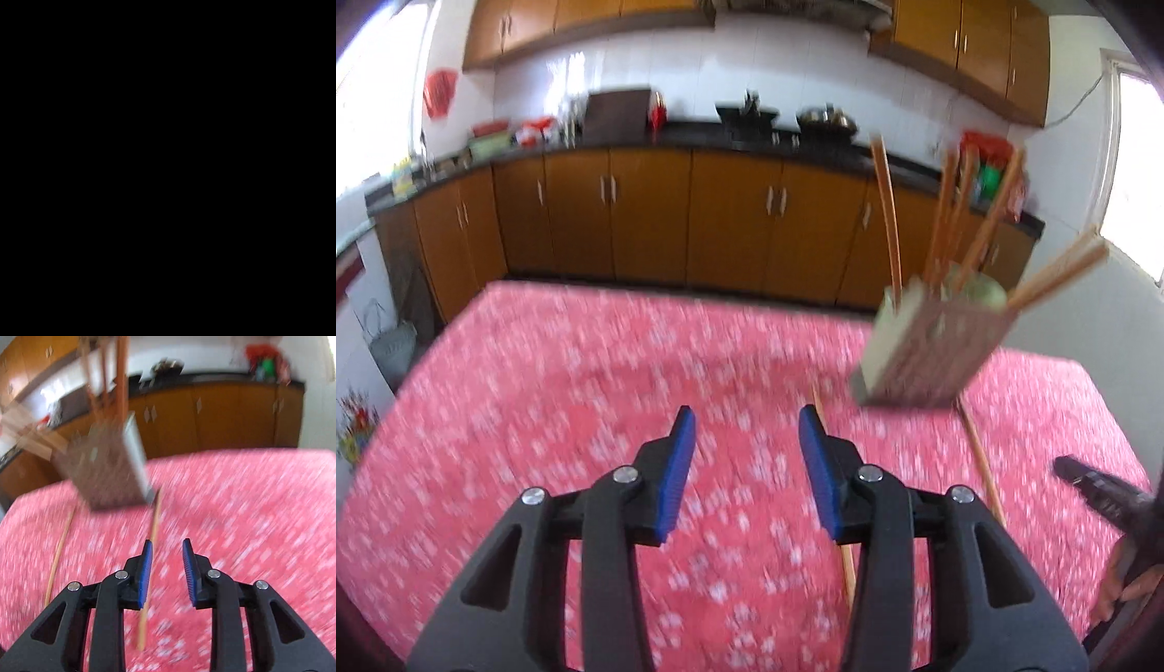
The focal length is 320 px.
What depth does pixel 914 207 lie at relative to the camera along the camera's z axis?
4.106 ft

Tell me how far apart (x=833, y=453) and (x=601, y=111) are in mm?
2103

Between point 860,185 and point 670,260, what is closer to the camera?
point 860,185

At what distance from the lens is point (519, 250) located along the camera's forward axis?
1425 mm

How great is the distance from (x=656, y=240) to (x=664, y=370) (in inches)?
49.60

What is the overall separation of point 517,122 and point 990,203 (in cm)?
321.5

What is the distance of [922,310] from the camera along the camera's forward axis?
222 millimetres

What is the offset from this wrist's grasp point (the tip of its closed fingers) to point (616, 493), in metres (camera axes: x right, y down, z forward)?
(-0.033, 0.004, -0.063)

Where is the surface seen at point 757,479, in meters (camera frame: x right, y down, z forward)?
(0.008, 0.111, 0.231)

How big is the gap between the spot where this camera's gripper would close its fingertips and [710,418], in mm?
149

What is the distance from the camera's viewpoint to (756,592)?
15.9 centimetres

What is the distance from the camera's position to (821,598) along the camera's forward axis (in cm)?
15.7

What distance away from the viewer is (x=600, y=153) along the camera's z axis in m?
1.142

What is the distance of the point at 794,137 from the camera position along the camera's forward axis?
1350mm

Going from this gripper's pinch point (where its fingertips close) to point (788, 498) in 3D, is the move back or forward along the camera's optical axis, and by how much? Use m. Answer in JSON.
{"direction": "forward", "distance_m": 0.090}

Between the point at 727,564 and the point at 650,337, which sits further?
the point at 650,337

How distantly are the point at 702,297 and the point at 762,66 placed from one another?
4.544 feet

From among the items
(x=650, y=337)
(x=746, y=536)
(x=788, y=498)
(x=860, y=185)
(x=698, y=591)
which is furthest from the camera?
(x=860, y=185)

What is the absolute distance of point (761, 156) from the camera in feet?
3.853

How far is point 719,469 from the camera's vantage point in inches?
9.20

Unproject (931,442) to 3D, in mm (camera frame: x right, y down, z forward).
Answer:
(188, 107, 275)

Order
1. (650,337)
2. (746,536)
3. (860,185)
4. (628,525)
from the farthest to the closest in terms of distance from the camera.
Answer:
(860,185), (650,337), (746,536), (628,525)

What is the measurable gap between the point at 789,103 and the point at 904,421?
183.3 cm

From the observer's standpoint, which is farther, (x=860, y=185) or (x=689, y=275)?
(x=689, y=275)

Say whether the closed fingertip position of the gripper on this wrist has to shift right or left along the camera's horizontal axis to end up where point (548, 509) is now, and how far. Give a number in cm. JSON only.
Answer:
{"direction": "left", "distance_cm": 5.0}

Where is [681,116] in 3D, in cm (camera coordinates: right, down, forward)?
(-39.2, -128.8, 149.6)

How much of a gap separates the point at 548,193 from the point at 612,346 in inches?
56.72
